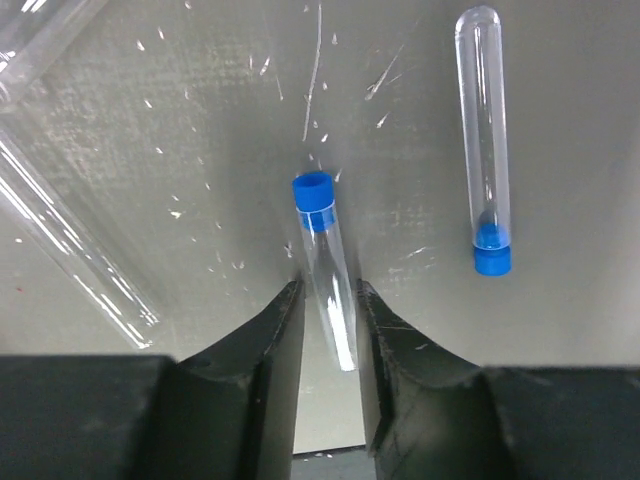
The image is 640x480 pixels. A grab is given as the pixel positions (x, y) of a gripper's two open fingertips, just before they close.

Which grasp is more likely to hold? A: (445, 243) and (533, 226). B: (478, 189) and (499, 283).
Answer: A

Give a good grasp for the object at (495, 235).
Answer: [[444, 242], [534, 228]]

